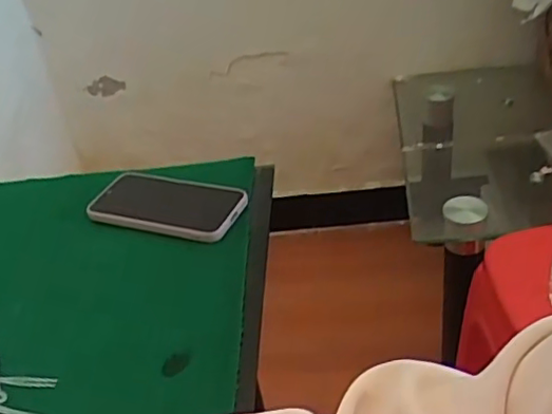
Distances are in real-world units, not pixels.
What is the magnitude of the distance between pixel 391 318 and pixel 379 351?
3.08 inches

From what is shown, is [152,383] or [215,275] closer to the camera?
[152,383]

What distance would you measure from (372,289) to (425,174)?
1.019 feet

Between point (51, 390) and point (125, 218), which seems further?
point (125, 218)

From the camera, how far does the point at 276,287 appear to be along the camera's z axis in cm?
153.0

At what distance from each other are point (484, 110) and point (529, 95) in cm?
10.2

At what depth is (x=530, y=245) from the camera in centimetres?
101.7

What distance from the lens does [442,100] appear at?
1466mm

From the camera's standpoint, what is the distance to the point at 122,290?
2.312 ft

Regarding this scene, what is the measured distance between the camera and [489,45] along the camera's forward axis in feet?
4.38

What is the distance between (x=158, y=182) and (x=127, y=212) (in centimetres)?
5.2

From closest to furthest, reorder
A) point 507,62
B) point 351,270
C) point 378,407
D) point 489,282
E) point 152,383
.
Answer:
1. point 378,407
2. point 152,383
3. point 489,282
4. point 507,62
5. point 351,270

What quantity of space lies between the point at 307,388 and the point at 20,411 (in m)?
0.97

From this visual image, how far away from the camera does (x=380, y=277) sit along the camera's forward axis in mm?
1595

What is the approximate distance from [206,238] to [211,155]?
1234 mm

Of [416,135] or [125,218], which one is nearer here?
[125,218]

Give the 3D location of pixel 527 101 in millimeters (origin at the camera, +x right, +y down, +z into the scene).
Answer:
(532, -223, 1398)

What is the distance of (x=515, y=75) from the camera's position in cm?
138.5

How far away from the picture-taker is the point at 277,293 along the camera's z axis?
1.51 metres

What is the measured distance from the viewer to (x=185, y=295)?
68.2 centimetres

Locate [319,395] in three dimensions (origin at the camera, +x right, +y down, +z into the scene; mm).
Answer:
(91, 397, 1413)

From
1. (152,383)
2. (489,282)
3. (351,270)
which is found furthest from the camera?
(351,270)

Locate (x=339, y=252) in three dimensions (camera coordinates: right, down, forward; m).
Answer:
(0.159, 0.115, 1.676)
